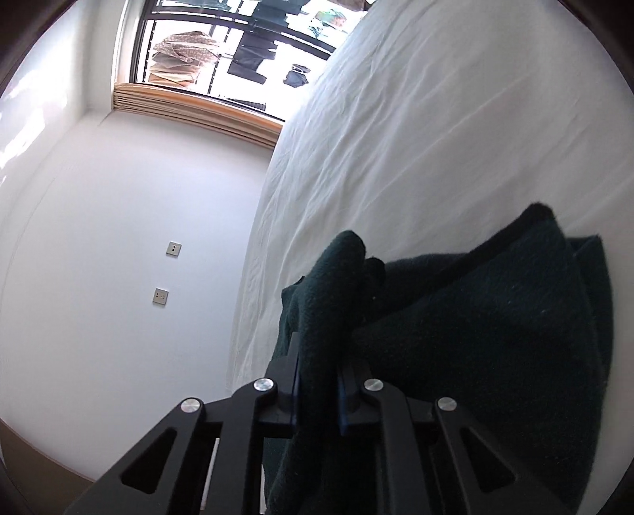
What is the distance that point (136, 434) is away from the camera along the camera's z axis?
0.876 meters

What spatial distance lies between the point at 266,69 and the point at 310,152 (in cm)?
336.3

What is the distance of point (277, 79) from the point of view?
2614 mm

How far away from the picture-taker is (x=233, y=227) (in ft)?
5.624

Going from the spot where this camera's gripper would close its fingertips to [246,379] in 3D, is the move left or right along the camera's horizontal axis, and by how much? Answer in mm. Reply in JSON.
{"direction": "left", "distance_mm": 158}

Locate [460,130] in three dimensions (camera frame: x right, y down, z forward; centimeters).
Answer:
(11.6, -11.8, 14.6)

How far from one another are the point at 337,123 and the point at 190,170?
1.773 m

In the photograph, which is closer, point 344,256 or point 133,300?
point 344,256

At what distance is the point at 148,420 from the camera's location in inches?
37.67

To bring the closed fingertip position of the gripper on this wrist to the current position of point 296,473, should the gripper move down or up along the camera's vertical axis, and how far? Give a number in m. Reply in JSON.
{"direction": "down", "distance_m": 0.049}

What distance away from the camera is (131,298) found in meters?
1.168

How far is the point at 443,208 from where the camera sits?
0.154 meters

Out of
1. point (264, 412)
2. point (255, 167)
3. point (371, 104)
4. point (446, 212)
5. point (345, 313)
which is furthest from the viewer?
point (255, 167)

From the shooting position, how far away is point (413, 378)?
0.394 feet

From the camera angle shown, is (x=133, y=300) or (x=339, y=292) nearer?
(x=339, y=292)

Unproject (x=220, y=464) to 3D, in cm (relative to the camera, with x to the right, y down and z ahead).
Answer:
(-2.5, 4.8, 4.4)

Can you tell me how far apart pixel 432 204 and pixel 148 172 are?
209.9cm

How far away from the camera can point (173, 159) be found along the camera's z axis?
1.635 meters

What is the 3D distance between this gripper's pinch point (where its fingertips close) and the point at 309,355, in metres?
0.035

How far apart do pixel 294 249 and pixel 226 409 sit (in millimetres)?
357

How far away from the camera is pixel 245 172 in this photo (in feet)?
6.445

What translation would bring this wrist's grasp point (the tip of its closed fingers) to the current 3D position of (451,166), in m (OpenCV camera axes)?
(0.102, -0.120, 0.023)

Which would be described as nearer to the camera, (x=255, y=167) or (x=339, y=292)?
(x=339, y=292)

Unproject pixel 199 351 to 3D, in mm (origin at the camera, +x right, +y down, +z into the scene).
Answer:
(-709, 462, 1292)

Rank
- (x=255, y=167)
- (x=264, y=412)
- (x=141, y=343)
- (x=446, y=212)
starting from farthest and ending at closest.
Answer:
(x=255, y=167), (x=141, y=343), (x=446, y=212), (x=264, y=412)

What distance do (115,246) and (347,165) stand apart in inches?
64.65

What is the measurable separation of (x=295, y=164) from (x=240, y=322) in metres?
0.460
